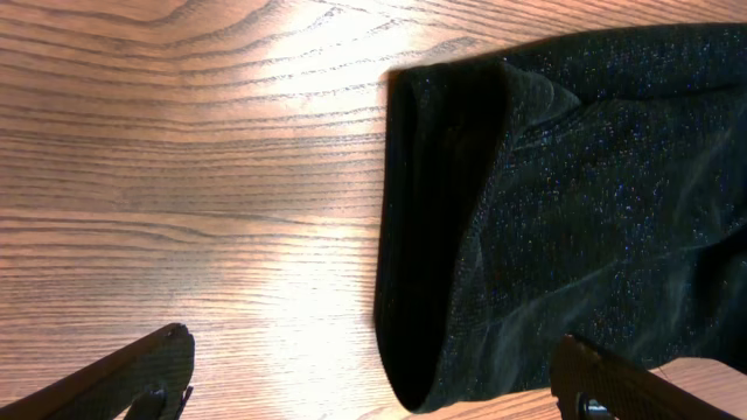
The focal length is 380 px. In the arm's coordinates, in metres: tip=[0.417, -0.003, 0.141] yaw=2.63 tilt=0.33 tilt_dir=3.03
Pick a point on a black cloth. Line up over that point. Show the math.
Black cloth: pixel (564, 221)
Spot straight below the gripper: (299, 188)
Gap right in the picture ≈ 0.195 m
Gap up in the picture ≈ -0.036 m
Picture right, in the arm's axes = (cos(yaw), sin(yaw)) = (cos(2.63), sin(2.63)) = (-0.872, 0.490)
Picture up, in the arm's axes = (-sin(yaw), cos(yaw)) = (-0.490, -0.872)
Move = gap right · picture right + gap up · picture up = 0.195 · (-0.872, 0.490) + (-0.036) · (-0.490, -0.872) = (-0.152, 0.127) m
Goal = tip + move = (0.417, -0.003) + (-0.152, 0.127) = (0.265, 0.124) m
Length of the move = √((-0.152)² + 0.127²) = 0.198 m
Lined up before moving (within 0.02 m)? 0.198 ≥ 0.02, so no
